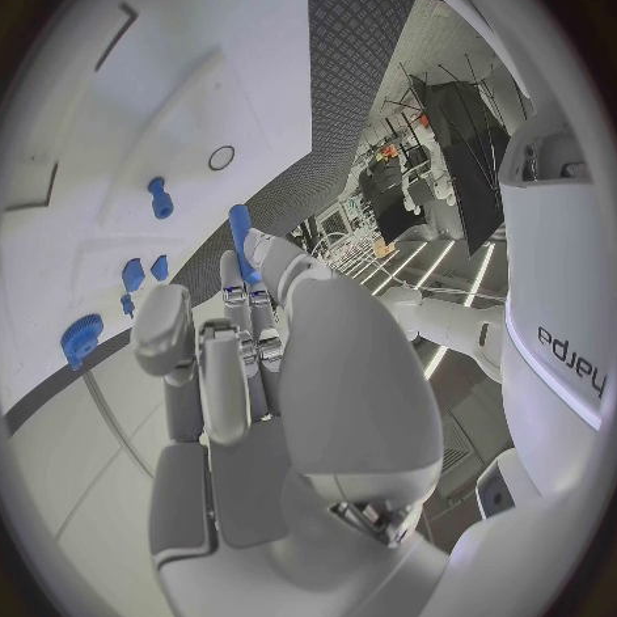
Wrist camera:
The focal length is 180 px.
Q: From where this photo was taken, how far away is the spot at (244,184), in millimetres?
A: Somewhere near 158 millimetres.
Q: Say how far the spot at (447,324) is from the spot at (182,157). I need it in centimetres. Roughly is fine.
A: Roughly 49 centimetres in a straight line.
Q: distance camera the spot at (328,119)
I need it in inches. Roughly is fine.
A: Maybe 6 inches.
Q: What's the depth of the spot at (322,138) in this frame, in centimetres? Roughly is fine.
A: 18 centimetres.
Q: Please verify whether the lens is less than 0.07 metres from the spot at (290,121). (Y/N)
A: N.
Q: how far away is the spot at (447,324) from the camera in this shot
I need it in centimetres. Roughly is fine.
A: It's roughly 34 centimetres from the lens.
